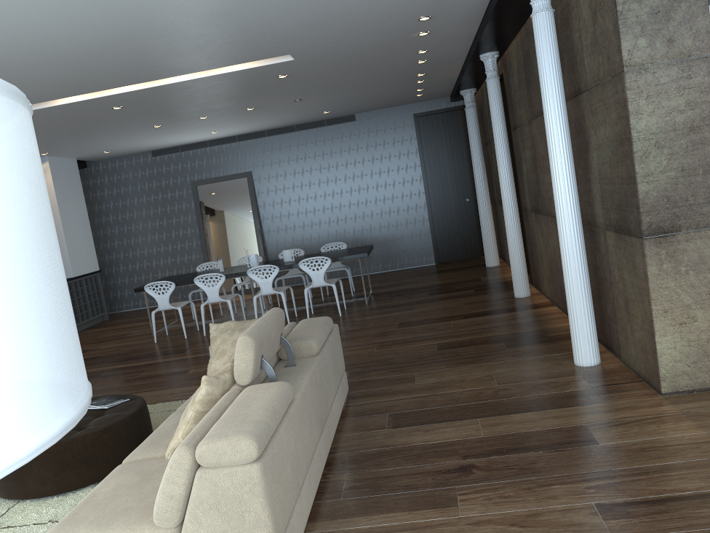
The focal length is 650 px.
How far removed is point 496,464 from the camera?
137 inches

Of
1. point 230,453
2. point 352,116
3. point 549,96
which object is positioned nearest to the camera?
point 230,453

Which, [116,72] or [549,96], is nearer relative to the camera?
[549,96]

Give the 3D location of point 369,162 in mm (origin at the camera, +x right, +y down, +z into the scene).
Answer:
(277, -1933, 12022)

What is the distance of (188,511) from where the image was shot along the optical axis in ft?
8.38

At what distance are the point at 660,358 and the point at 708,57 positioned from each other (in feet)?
5.92

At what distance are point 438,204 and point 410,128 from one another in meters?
1.49

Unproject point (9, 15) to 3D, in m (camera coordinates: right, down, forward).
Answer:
(-2.16, -1.57, 4.01)

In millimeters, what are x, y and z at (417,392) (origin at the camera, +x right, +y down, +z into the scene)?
(471, 952, 4902)

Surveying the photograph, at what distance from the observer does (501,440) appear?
3.77m

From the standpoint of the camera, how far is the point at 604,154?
4434 millimetres

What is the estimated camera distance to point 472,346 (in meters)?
5.92

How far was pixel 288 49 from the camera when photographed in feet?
20.0

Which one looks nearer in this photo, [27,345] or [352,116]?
[27,345]

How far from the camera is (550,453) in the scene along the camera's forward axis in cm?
351

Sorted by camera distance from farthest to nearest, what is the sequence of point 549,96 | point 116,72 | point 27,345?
point 116,72, point 549,96, point 27,345

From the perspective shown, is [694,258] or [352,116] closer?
[694,258]

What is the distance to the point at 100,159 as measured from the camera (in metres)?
12.3

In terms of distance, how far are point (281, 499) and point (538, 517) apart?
1.16 meters

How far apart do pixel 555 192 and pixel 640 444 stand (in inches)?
78.7

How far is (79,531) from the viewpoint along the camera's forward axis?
2.63 m

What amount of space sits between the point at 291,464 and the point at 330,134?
31.8ft

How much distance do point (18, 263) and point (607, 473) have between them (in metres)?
3.17
